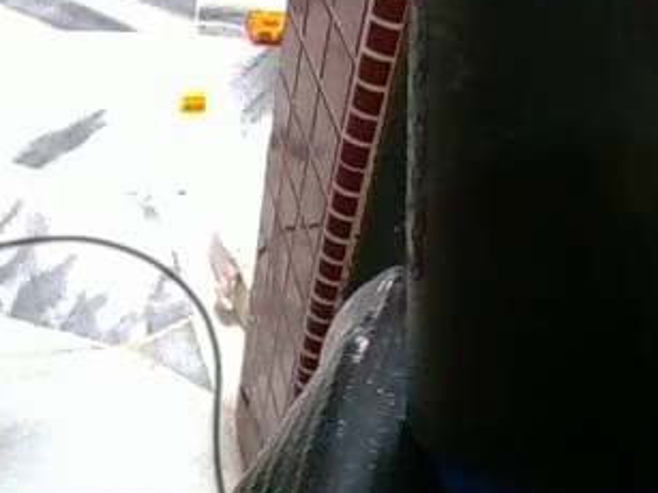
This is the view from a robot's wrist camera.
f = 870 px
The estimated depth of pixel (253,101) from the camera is 1390 mm.
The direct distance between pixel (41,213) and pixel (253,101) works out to 379 mm.
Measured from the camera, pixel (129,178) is 1229 mm away.
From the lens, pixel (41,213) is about 1164 mm away.
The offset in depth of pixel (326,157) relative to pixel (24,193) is -635 mm.
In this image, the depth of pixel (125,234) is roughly 1155 mm.
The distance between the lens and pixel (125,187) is 1215 mm.
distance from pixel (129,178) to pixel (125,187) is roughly 19 mm
